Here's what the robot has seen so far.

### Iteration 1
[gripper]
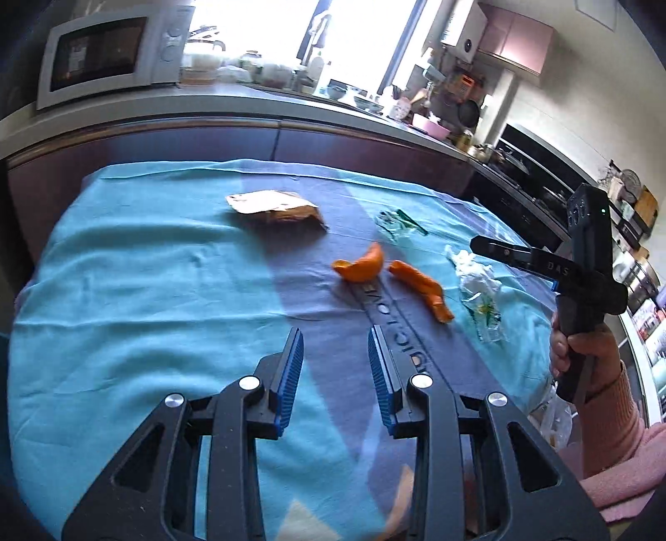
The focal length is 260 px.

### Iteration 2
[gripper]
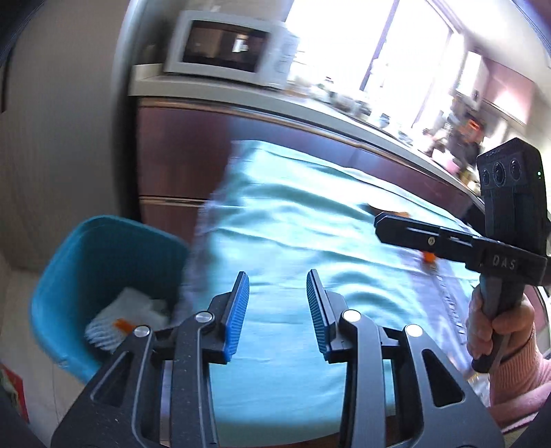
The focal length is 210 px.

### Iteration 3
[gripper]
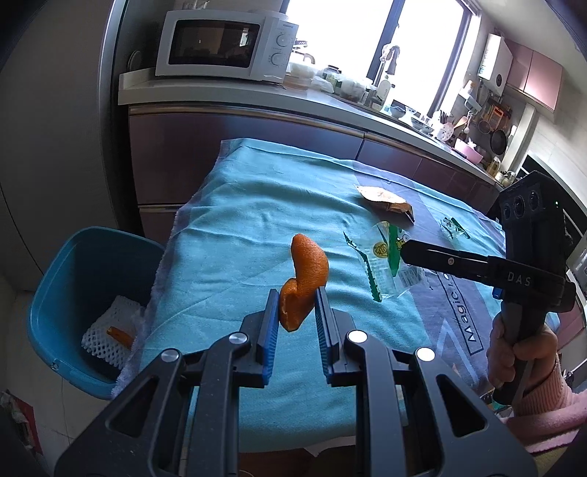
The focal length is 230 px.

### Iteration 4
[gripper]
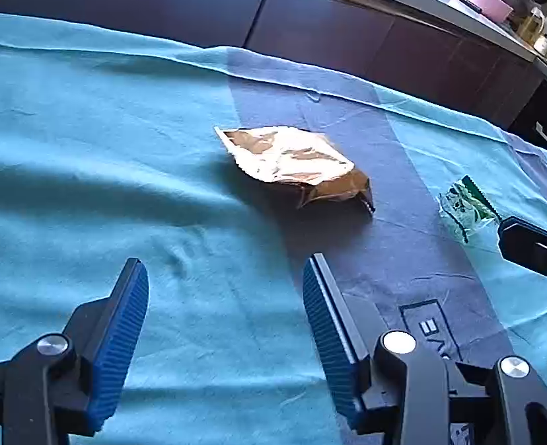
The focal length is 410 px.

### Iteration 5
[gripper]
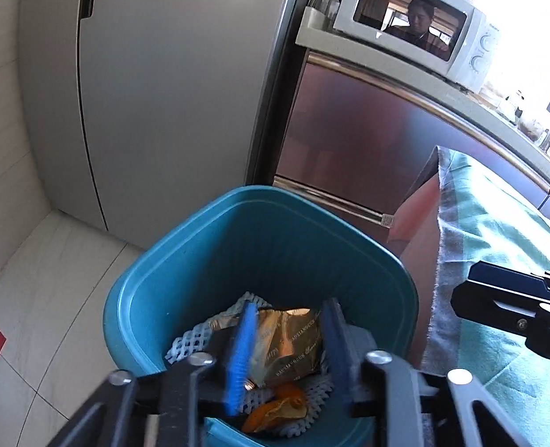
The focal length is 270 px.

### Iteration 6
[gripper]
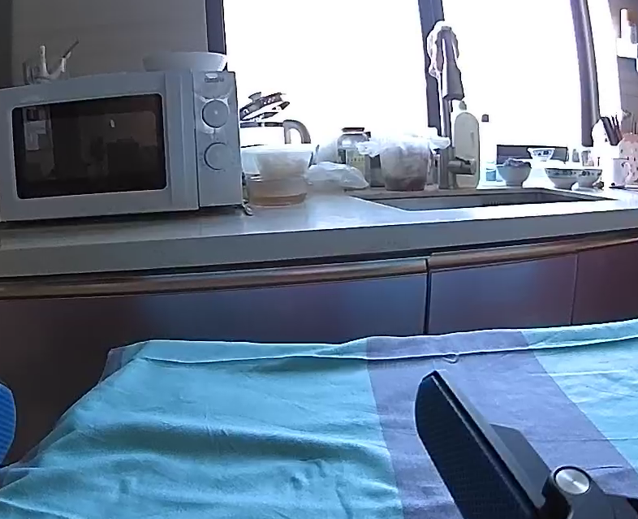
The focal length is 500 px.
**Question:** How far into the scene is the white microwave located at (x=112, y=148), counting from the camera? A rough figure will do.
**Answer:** 80 centimeters

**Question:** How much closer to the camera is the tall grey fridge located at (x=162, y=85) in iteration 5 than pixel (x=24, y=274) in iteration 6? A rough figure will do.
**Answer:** 12 centimeters

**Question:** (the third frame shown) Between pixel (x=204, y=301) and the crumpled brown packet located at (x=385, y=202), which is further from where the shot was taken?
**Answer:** the crumpled brown packet located at (x=385, y=202)

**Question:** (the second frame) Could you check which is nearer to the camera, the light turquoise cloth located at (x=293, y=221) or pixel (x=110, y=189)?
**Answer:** the light turquoise cloth located at (x=293, y=221)

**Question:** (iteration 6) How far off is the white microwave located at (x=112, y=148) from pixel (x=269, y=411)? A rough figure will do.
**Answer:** 61 centimeters

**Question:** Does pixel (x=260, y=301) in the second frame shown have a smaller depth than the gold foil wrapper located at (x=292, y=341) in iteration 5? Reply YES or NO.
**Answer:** YES

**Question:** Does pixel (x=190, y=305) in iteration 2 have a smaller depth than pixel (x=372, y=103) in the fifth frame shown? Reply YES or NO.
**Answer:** YES

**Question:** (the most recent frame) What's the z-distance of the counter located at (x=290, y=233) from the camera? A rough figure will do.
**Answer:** 71 centimeters

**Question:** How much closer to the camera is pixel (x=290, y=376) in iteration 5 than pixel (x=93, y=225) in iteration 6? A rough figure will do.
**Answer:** 58 centimeters

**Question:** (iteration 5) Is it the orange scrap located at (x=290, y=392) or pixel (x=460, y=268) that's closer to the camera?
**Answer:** pixel (x=460, y=268)

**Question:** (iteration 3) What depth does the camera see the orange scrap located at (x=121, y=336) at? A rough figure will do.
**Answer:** 23 centimeters

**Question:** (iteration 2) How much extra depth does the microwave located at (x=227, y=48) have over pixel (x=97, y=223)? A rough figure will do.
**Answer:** 32 centimeters

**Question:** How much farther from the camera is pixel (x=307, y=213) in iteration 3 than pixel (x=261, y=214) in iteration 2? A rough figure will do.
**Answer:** 5 centimeters

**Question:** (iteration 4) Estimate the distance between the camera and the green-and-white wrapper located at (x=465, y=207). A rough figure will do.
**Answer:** 30 centimeters

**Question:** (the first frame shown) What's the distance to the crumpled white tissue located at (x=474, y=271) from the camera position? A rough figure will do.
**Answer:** 29 centimeters

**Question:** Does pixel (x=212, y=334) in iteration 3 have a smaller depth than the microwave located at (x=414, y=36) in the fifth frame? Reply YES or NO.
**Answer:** YES

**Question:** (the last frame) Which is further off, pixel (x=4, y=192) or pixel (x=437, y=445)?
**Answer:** pixel (x=4, y=192)

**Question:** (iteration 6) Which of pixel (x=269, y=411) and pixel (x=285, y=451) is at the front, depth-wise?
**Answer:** pixel (x=285, y=451)

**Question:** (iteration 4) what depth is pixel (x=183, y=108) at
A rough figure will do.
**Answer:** 27 centimeters

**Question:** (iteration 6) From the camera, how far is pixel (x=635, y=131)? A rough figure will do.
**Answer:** 152 centimeters

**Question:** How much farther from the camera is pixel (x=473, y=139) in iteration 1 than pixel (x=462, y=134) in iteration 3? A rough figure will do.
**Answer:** 32 centimeters

